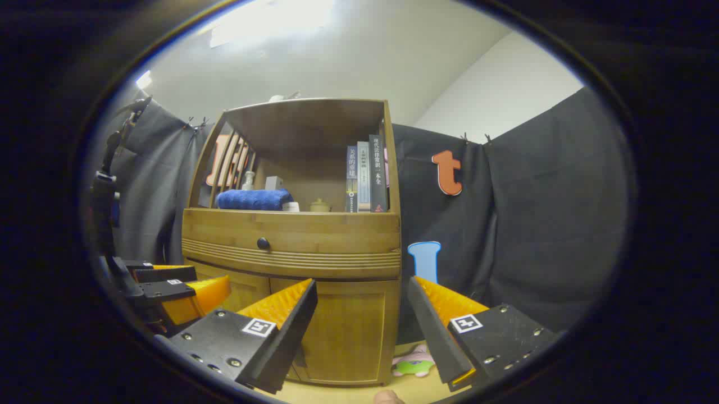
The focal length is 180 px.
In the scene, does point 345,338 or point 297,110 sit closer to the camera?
point 345,338

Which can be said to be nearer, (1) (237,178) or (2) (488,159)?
(1) (237,178)

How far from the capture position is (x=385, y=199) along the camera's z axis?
474mm

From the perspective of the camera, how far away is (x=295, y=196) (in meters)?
0.73

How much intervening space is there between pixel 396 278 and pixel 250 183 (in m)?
0.61

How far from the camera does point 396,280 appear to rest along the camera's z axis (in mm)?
343

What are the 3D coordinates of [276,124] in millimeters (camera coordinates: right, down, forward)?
(-333, -369, 598)

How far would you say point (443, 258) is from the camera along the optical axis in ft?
2.46

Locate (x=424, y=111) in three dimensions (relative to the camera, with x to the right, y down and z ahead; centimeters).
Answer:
(104.5, -175.1, 242.4)

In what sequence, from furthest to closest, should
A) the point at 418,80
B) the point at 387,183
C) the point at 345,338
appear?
the point at 418,80, the point at 387,183, the point at 345,338

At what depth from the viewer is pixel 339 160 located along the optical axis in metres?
0.79

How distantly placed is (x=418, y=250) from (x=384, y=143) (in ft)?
1.75

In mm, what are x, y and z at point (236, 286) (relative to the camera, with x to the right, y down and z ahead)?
(-280, 207, 300)

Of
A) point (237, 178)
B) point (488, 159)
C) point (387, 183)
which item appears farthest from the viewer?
point (488, 159)

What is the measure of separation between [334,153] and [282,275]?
2.131 feet

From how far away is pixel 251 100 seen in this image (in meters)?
1.83

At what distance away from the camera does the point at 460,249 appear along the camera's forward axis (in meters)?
0.77

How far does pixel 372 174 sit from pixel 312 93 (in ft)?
7.69

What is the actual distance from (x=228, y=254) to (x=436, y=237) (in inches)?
31.61

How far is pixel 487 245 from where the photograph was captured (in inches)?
30.47

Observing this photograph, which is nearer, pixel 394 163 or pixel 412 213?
pixel 394 163

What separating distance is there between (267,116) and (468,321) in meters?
0.78

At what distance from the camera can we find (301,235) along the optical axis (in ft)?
1.14
